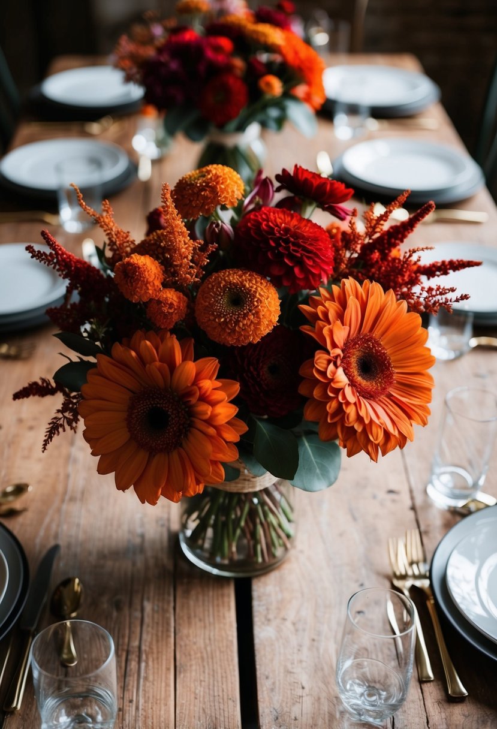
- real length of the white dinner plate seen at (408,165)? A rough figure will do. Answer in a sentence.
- Based on the photo, the length of the white dinner plate seen at (408,165) is estimated at 22 centimeters.
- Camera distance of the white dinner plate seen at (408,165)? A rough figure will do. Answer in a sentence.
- The distance from the camera to the white dinner plate seen at (408,165) is 194 centimeters.
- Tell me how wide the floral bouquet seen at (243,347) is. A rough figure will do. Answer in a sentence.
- For the floral bouquet seen at (243,347), the width is 39 centimeters.
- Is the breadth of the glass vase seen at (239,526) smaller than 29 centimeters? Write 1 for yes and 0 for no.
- 1
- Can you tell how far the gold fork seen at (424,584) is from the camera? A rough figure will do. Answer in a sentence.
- The estimated depth of the gold fork seen at (424,584) from the camera is 117 centimeters.
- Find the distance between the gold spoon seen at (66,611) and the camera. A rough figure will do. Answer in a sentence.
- The estimated depth of the gold spoon seen at (66,611) from the camera is 115 centimeters.
